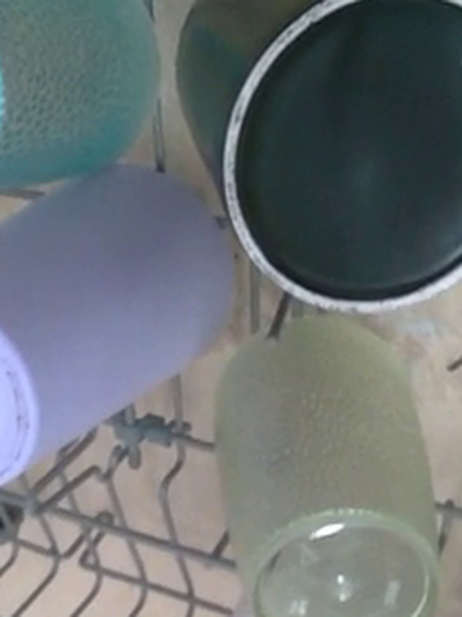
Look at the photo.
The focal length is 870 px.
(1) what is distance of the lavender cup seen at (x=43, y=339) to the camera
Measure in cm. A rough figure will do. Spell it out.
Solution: twenty-four centimetres
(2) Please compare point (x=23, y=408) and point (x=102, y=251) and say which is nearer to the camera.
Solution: point (x=23, y=408)
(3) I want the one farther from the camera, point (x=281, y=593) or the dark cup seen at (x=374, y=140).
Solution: point (x=281, y=593)
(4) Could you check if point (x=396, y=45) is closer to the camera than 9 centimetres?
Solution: nope
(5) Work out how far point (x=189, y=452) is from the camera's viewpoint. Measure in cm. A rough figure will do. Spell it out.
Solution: forty-five centimetres
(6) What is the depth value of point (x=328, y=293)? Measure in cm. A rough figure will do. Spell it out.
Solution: twenty-two centimetres
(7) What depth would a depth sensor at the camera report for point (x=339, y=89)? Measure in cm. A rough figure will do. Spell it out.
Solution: twenty-one centimetres
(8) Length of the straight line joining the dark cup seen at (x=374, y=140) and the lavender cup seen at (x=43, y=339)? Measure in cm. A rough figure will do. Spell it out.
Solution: ten centimetres
